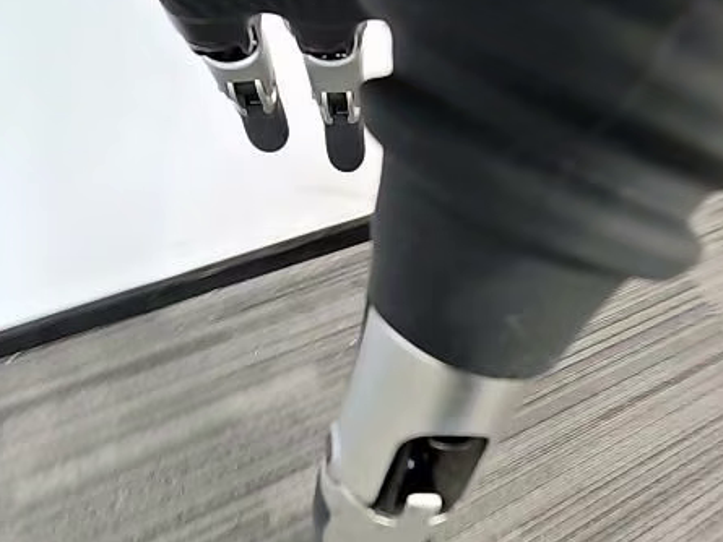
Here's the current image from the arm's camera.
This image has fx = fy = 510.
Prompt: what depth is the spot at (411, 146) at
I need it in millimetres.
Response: The camera is 64 millimetres from the spot at (411, 146).

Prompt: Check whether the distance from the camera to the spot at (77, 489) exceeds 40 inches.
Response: nope

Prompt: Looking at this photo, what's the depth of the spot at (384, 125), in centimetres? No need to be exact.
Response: Around 7 centimetres.

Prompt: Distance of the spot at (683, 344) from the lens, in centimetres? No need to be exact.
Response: That's 70 centimetres.

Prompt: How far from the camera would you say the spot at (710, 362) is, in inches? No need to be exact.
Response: About 28 inches from the camera.

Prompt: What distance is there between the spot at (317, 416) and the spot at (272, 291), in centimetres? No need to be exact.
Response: The distance is about 16 centimetres.

